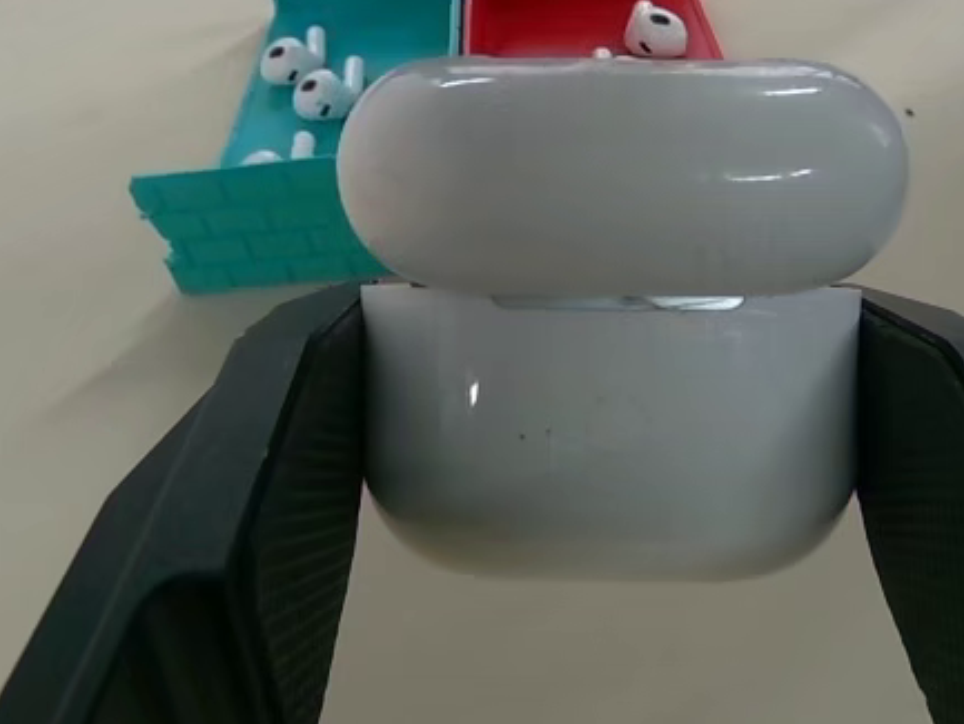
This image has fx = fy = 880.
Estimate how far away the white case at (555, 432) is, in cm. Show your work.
Actual size ≈ 4.7 cm
Opposite edges: (367, 432), (853, 434)
Apparent size = √((853 - 367)² + (434 - 432)²) = 486 px
Depth = focal length · actual size / apparent size = 880 · 4.7 / 486 = 8.5 cm
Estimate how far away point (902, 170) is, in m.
0.08
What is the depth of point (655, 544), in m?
0.08
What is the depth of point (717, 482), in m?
0.08
